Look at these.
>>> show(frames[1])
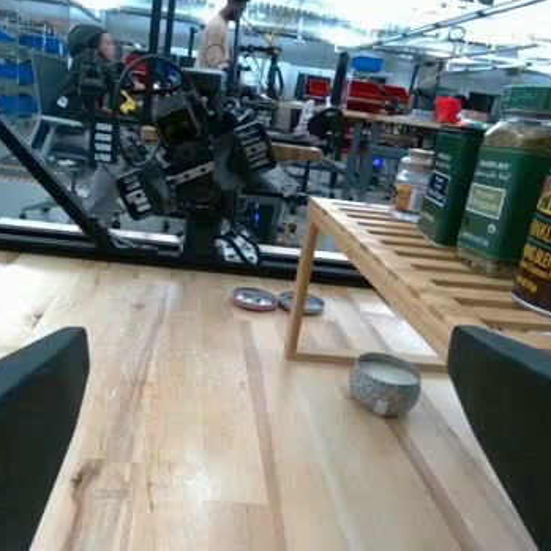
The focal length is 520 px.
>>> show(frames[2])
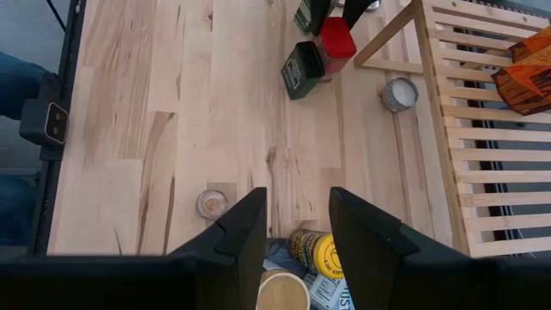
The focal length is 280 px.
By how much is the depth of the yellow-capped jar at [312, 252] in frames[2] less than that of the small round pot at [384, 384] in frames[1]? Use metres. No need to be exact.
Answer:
0.12 meters
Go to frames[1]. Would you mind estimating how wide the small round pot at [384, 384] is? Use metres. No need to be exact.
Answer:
0.06 meters
